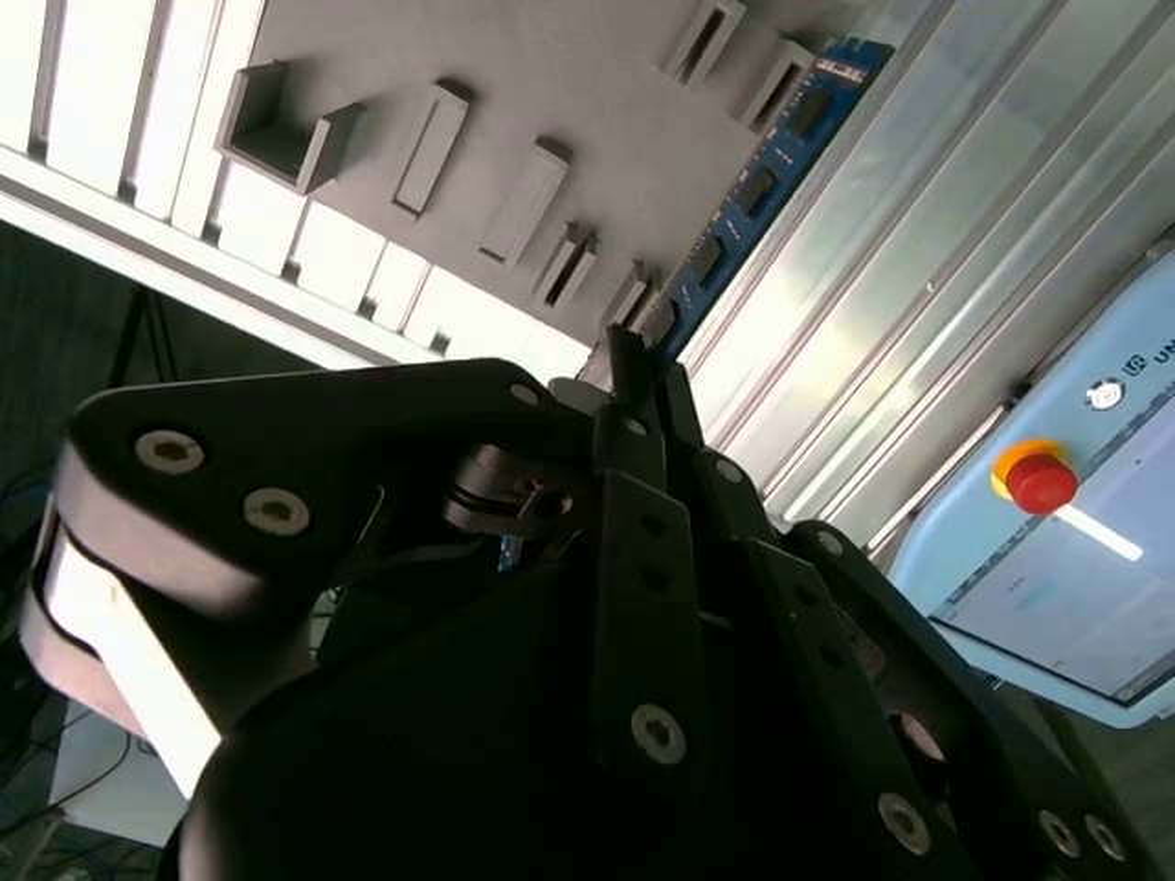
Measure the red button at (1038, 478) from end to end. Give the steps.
Physical span ≈ 2.8 cm
Endpoints: (1025, 457), (1056, 507)
Apparent span = sqrt((1056 - 1025)^2 + (507 - 457)^2) = 59 px
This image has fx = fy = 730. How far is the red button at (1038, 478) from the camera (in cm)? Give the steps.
Distance from the camera = focal length * physical span / apparent span = 730 * 2.8 / 59 = 34.6 cm
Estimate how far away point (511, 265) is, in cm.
33.1
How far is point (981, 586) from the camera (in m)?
0.405
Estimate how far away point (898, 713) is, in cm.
10.5
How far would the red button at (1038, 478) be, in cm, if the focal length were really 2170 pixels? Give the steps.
Distance from the camera = focal length * physical span / apparent span = 2170 * 2.8 / 59 = 103.0 cm
